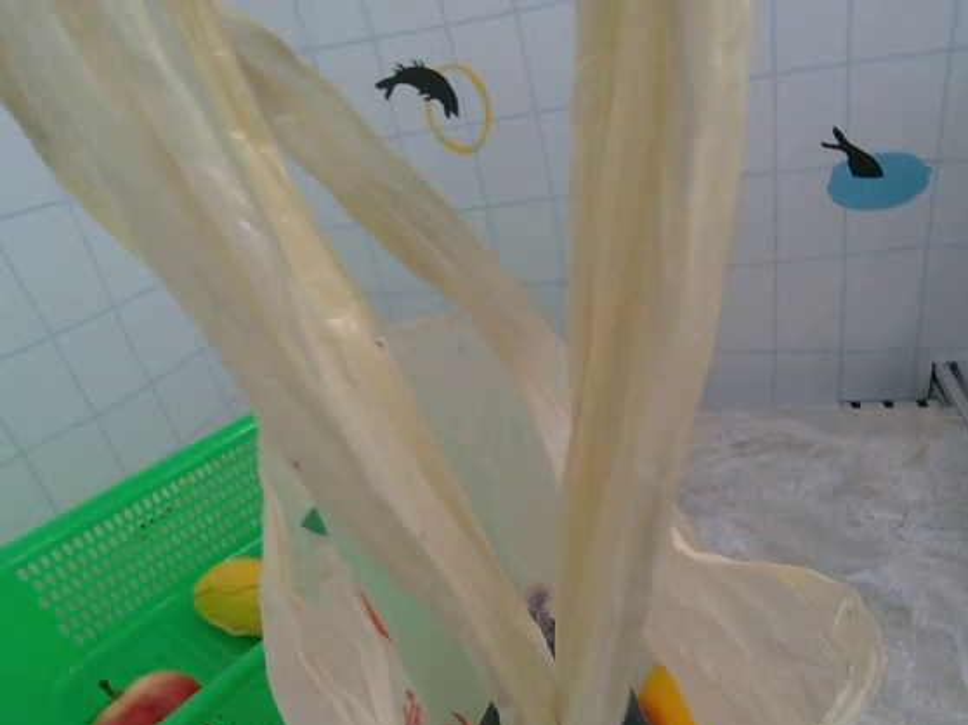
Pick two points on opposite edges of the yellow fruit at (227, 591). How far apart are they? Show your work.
Real size ~ 4.8 cm
Opposite edges: (227, 561), (227, 630)
Apparent size = 630 - 561 = 69 px
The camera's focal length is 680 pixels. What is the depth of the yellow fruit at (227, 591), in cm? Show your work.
Distance from the camera = focal length * real size / apparent size = 680 * 4.8 / 69 = 47.3 cm
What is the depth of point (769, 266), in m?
0.662
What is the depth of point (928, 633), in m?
0.402
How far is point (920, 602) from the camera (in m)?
0.423
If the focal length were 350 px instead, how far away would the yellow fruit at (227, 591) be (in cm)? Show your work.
Distance from the camera = focal length * real size / apparent size = 350 * 4.8 / 69 = 24.3 cm
